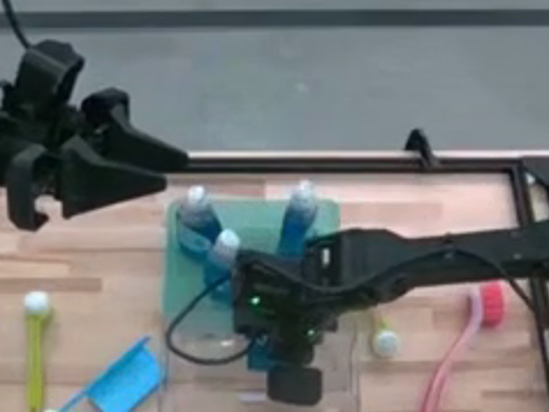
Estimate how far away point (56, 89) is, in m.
0.56
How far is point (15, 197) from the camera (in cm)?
50.7
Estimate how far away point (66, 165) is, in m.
0.53
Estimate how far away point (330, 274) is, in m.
0.74
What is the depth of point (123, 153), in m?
0.61
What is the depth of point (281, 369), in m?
0.84
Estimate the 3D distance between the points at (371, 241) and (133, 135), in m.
0.27
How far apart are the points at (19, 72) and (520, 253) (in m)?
0.46
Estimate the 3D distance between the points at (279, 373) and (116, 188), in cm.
37.3
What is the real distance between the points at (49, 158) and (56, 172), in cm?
1.1
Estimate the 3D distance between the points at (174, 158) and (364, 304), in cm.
25.5
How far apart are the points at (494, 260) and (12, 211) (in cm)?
43.1
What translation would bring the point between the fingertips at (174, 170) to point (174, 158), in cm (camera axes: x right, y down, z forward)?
-0.2, -1.2, 2.2
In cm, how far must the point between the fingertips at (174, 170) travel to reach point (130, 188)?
4.2
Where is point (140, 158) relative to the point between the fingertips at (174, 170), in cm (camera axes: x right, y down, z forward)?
-3.1, -1.4, 3.3
